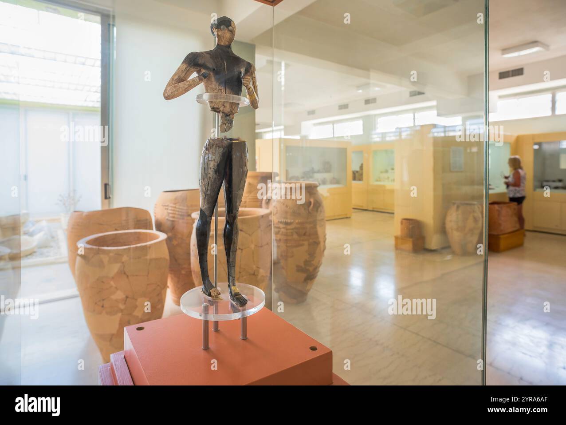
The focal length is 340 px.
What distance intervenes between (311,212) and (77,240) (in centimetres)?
167

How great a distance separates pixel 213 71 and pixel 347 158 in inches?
52.3

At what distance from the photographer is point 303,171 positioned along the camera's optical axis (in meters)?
2.63

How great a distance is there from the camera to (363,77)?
2.17m

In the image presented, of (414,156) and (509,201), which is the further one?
(509,201)

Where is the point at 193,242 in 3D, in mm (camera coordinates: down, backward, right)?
(189, -2110, -560)

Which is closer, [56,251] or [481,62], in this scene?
[481,62]

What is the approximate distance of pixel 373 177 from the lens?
224 centimetres

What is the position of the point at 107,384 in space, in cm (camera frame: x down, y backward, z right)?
(63, -124, -65)

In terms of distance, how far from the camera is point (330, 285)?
8.61 ft

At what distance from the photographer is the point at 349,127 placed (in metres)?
2.27

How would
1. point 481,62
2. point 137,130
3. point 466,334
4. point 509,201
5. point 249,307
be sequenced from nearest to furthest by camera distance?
1. point 249,307
2. point 481,62
3. point 466,334
4. point 137,130
5. point 509,201

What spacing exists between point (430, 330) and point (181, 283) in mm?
1737

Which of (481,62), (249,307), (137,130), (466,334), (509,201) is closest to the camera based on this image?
(249,307)

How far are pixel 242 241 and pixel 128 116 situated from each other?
1248 mm

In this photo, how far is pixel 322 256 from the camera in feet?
8.74

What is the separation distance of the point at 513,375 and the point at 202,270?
1880 mm

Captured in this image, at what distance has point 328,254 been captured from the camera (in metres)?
2.63

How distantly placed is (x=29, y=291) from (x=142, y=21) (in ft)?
6.84

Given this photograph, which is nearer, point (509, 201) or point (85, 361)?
point (85, 361)

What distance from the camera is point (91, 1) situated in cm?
243

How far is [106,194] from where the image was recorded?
254 centimetres

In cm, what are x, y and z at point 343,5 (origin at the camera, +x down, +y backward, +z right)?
(-133, -218, 39)
